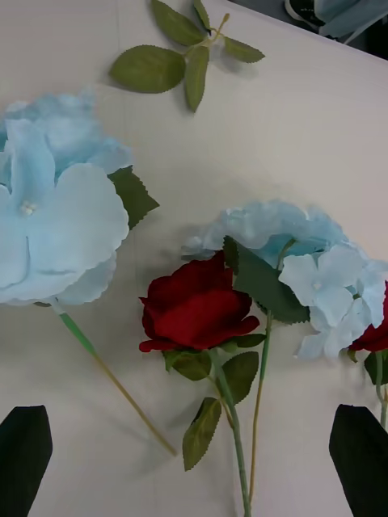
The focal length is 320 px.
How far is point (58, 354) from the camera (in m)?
0.232
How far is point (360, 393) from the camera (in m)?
0.375
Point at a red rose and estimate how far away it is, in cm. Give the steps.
Pixel: (196, 308)
Edge pixels: (175, 270), (205, 349)
Apparent span = sqrt((205 - 175)^2 + (349 - 270)^2) = 85 px
True span: about 6.0 cm
Distance = focal length * true span / apparent span = 320 * 6.0 / 85 = 22.6 cm
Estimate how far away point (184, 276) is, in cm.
22.1
